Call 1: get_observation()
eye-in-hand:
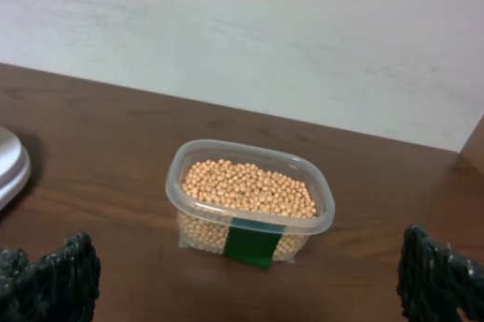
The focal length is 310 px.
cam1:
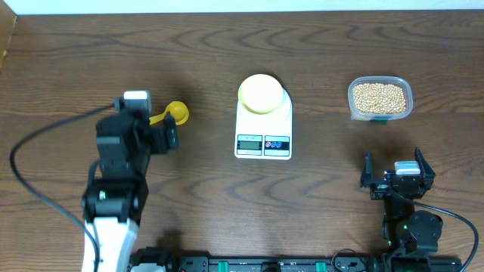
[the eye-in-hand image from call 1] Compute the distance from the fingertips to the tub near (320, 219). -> 18.4cm.
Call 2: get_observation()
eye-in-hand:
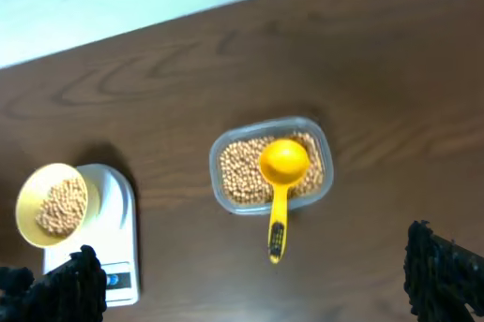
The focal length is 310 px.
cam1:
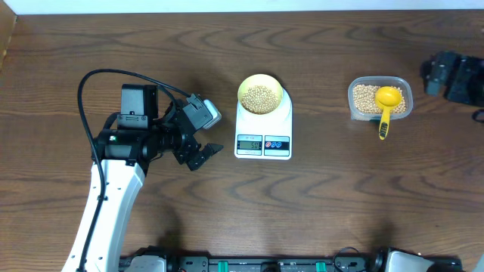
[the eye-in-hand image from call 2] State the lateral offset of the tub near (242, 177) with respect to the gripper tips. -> 0.4cm to the left.
